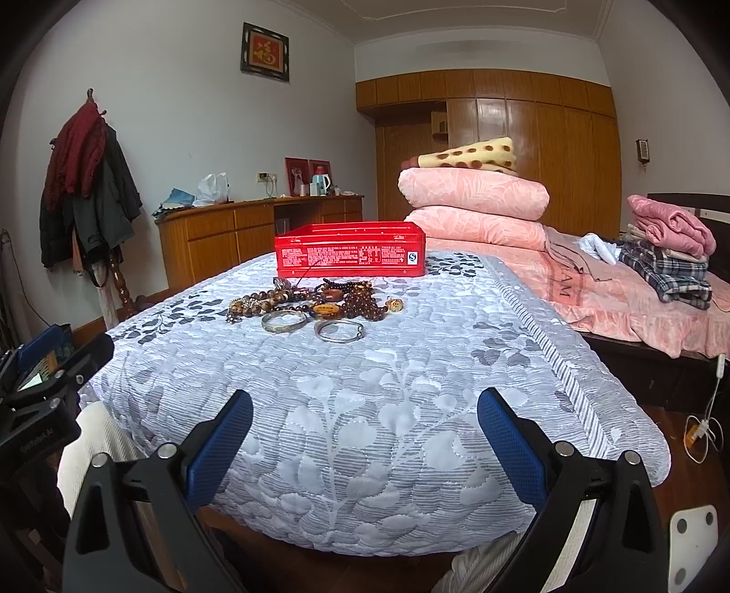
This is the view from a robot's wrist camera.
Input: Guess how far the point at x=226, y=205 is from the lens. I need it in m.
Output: The range from the camera to the point at x=226, y=205 is 1.595 m.
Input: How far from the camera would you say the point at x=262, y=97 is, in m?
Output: The distance between the lens and the point at x=262, y=97 is 2.026 m.
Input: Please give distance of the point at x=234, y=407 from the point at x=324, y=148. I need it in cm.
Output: From the point at x=234, y=407 to the point at x=324, y=148 it is 356.6 cm.
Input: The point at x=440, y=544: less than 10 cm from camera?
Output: no
